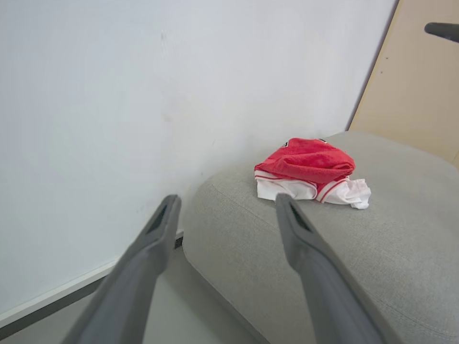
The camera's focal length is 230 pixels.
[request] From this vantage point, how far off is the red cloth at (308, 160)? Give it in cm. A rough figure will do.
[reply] Its depth is about 44 cm.
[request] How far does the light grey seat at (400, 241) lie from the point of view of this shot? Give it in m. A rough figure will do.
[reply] It's roughly 0.39 m from the lens.
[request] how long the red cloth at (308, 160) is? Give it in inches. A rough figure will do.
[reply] It's about 6 in long.
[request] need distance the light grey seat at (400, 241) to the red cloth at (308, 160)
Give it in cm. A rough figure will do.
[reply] It's about 21 cm.
